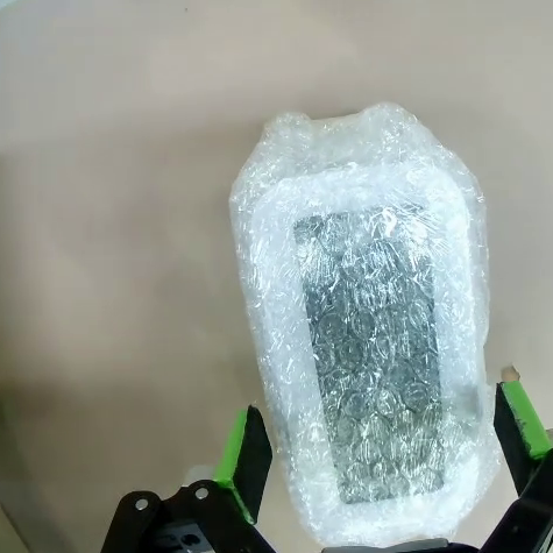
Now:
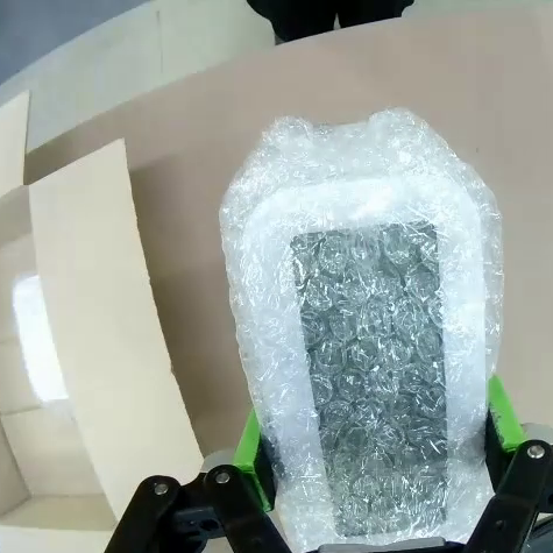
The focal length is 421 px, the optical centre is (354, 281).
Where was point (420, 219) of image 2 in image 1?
moved
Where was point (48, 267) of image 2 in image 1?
out of view
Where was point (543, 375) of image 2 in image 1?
out of view
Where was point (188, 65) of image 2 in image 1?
out of view
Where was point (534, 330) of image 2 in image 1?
out of view
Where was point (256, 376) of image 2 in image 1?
moved
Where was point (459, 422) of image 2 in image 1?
moved
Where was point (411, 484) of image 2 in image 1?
moved
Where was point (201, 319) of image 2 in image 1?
[78, 457]
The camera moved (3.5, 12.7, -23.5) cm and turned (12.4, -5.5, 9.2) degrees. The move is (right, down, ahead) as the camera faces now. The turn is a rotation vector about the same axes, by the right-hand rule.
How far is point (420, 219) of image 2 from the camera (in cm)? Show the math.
Same point in image 1: it moved, so can't triangulate
Depth by eye ≈ 10.4 cm
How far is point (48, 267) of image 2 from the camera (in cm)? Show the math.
Same point in image 1: out of view, so can't triangulate
Depth by eye ≈ 30.9 cm
